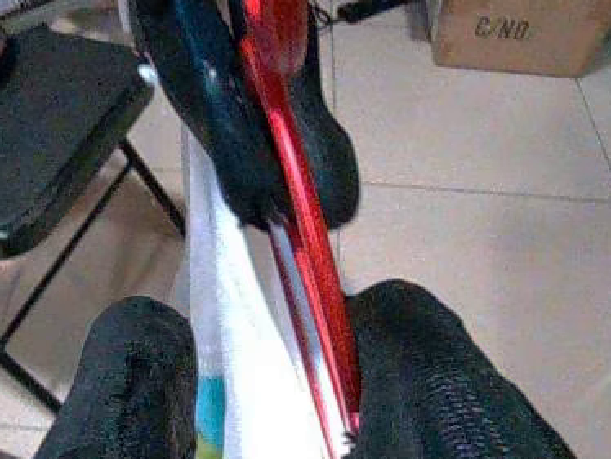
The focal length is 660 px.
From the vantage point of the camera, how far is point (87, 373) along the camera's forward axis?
0.076 meters

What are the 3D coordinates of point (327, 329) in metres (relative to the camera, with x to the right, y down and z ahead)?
(0.003, 0.014, 0.095)

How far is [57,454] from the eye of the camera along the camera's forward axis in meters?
0.063

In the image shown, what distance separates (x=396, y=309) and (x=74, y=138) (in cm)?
77.0

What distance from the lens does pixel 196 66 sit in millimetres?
140

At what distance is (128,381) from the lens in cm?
7.3

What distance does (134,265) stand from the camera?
1.095 m

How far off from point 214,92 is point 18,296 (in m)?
1.031

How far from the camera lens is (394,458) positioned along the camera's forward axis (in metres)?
0.070

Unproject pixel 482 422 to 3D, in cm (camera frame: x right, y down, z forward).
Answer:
(1.7, 1.9, 6.6)

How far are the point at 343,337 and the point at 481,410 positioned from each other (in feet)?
0.093

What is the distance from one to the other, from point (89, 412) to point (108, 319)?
0.86 inches

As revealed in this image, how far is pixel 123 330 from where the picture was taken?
0.274ft

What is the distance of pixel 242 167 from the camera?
132 millimetres

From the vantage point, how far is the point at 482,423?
66mm

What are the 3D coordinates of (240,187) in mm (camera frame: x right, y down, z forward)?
(-13, -9, 133)
